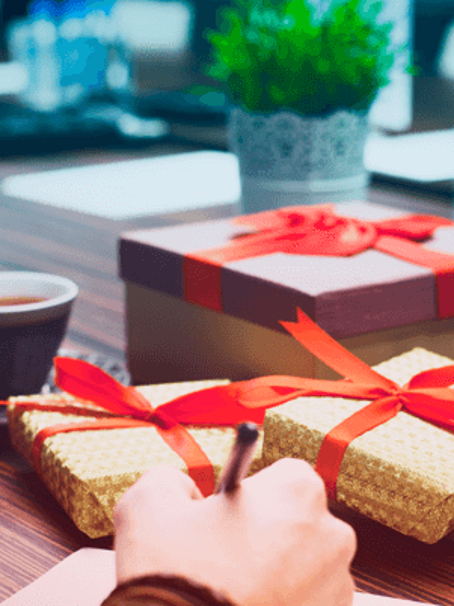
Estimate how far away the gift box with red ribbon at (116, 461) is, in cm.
65.8
